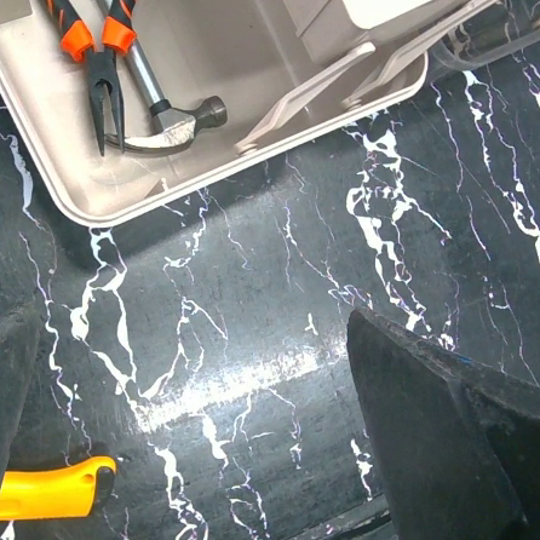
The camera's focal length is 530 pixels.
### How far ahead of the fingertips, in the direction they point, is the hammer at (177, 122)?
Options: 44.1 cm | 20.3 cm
20.3 cm

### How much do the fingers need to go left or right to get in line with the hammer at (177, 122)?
Left by 1.2 cm

